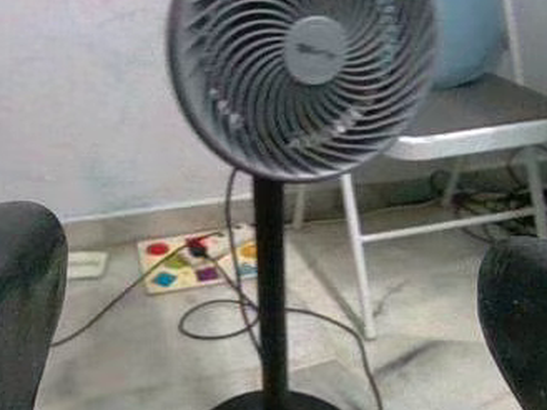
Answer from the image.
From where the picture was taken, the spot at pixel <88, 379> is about 1.145 meters away.
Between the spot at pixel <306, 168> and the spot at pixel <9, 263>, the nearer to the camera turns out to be the spot at pixel <9, 263>.
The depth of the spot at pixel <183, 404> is 1.099 meters.
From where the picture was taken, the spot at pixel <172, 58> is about 0.596 meters away.
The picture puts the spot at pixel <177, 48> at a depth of 0.591 meters.
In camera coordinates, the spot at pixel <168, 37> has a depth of 0.597 meters.
